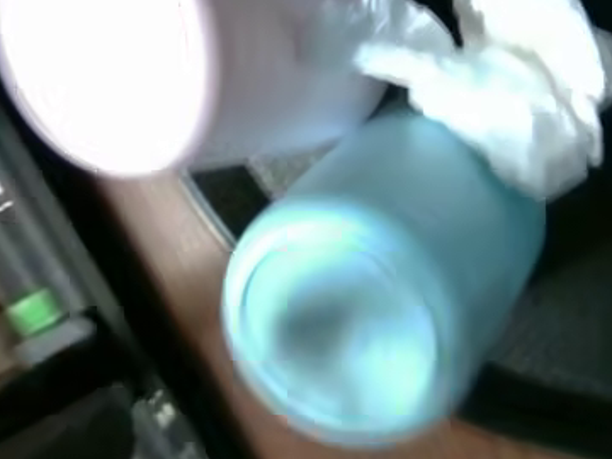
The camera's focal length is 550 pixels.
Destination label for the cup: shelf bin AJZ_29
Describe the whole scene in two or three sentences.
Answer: A blurry close-up shows a light-blue cup-like object and a pale pink one lying close together, with their round ends facing the camera. Crumpled white material sits beside them at the upper right. Beneath and around them are a brown surface and dark areas, with a small bright green item at the left.
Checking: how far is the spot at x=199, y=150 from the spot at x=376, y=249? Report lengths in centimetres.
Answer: Just about 4.2 cm.
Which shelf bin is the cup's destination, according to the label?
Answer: The cup should go to shelf bin AJZ_29.
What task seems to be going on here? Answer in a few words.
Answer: Handling or tidying up cups
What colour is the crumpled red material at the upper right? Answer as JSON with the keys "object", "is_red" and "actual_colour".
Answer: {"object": "crumpled material", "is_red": false, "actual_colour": "white"}
